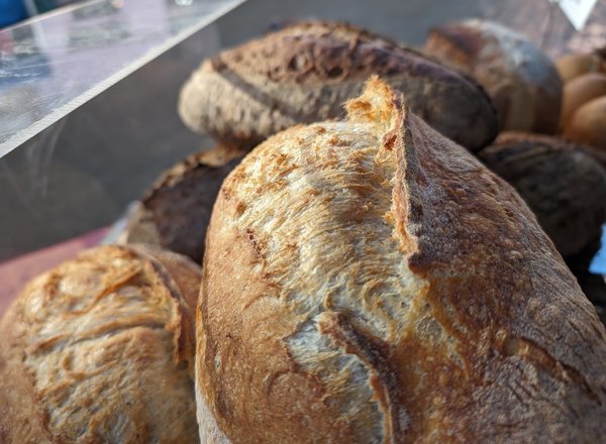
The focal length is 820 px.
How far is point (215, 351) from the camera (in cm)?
47.6
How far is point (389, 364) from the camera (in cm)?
42.6
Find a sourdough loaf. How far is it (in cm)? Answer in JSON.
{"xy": [324, 85], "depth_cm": 67.1}
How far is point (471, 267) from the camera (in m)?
0.434
